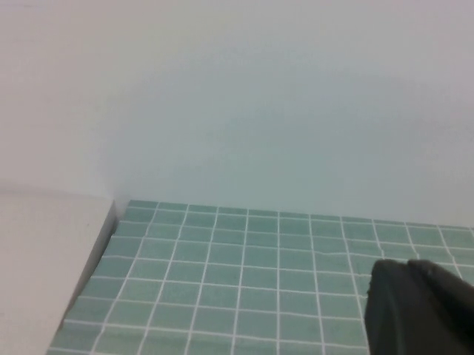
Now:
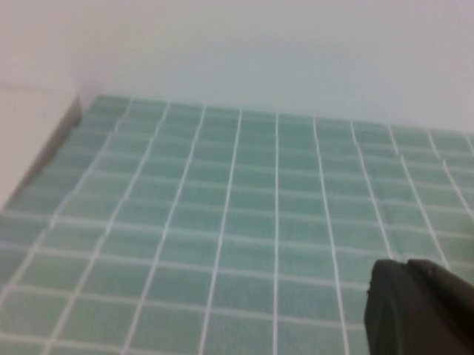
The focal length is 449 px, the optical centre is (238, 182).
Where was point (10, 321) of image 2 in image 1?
out of view
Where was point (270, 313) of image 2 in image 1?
out of view
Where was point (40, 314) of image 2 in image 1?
out of view
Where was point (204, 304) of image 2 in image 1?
out of view
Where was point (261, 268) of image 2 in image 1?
out of view
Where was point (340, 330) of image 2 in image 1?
out of view
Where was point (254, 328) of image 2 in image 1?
out of view
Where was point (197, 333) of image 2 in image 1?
out of view
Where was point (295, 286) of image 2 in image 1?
out of view
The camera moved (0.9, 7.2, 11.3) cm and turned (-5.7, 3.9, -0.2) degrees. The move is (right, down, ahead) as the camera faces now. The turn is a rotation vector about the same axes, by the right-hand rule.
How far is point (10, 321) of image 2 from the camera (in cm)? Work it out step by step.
In image 1: out of view, so can't triangulate
Depth by eye ≈ 31.5 cm
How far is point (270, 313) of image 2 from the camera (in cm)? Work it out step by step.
In image 1: out of view, so can't triangulate
Depth by eye ≈ 32.9 cm
